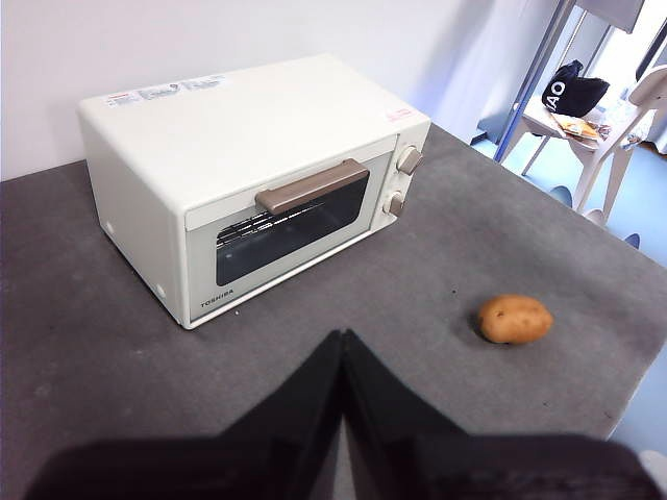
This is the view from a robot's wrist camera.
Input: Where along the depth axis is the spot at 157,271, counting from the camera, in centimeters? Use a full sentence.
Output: Along the camera's viewing axis, the spot at 157,271 is 50.7 centimeters out.
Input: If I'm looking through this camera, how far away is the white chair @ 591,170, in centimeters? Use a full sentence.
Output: Looking through the camera, the white chair @ 591,170 is about 181.1 centimeters away.
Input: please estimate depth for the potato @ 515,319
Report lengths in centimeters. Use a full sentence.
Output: The potato @ 515,319 has a depth from the camera of 59.5 centimeters.
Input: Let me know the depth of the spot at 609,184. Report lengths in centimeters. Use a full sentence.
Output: As far as I can tell, the spot at 609,184 is 207.9 centimeters from the camera.
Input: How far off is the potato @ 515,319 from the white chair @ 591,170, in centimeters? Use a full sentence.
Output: The white chair @ 591,170 and the potato @ 515,319 sit about 147.3 centimeters from each other.
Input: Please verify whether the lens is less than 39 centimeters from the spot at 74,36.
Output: No
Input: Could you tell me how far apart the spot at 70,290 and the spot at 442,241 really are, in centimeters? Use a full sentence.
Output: The spot at 442,241 lies at a distance from the spot at 70,290 of about 52.4 centimeters.
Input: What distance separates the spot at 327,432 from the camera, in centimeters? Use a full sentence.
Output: The spot at 327,432 has a depth from the camera of 9.8 centimeters.
